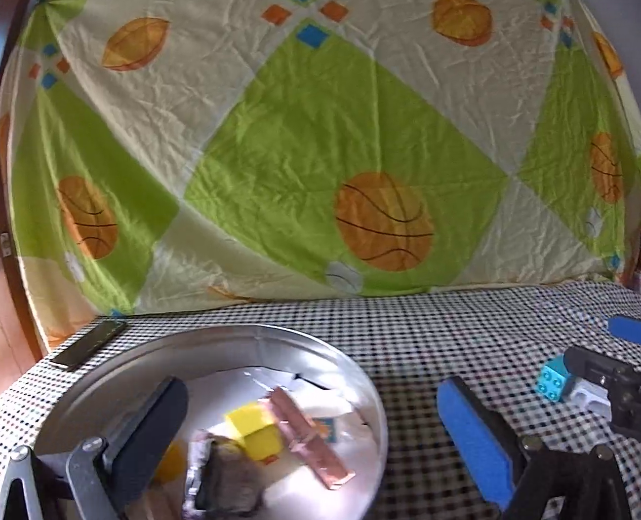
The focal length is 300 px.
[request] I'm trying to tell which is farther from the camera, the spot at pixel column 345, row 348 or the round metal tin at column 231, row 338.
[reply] the spot at pixel column 345, row 348
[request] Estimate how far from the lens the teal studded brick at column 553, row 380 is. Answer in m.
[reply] around 0.213 m
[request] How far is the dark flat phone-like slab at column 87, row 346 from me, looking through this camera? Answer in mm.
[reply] around 368 mm
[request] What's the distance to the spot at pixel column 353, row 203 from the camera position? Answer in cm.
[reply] around 43.9 cm
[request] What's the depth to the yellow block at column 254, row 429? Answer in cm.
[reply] around 15.9 cm
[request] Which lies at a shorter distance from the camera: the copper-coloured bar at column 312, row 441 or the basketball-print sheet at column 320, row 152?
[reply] the copper-coloured bar
